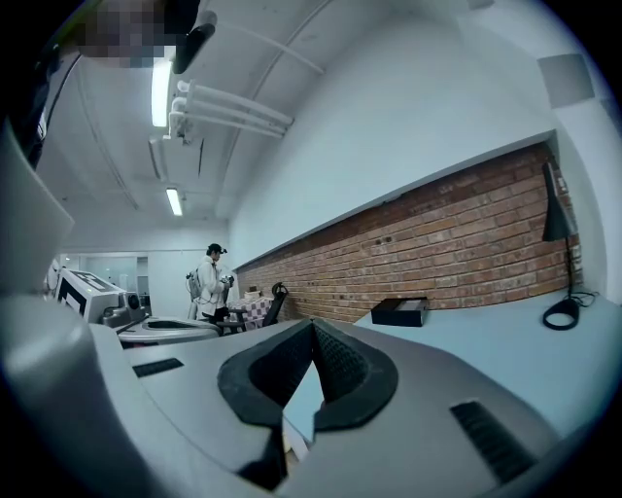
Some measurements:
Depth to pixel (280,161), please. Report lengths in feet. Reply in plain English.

The camera sees pixel (280,161) at a depth of 5.2 feet.

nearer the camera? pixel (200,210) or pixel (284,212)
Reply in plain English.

Measured from the camera, the closer of pixel (200,210) and pixel (284,212) is pixel (284,212).

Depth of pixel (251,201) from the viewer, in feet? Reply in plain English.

The range from the camera to pixel (251,201) is 7.9 feet.

